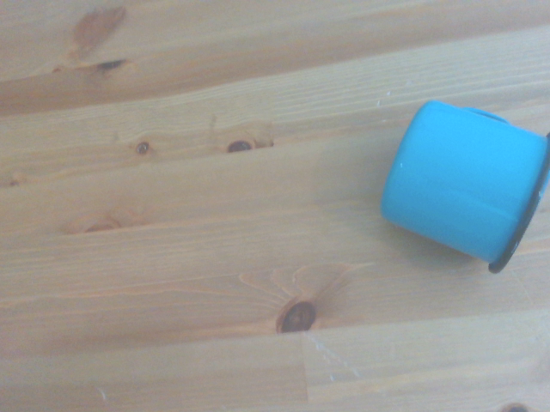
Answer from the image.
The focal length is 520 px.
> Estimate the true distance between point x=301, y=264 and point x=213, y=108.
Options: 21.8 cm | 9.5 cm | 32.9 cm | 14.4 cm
14.4 cm
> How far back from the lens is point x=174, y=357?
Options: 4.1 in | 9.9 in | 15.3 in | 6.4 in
15.3 in
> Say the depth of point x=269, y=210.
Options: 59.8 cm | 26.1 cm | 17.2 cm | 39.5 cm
39.5 cm
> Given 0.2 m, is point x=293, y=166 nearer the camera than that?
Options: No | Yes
No
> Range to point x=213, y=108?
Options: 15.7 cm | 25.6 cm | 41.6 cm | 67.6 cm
41.6 cm
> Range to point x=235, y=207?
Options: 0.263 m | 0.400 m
0.400 m
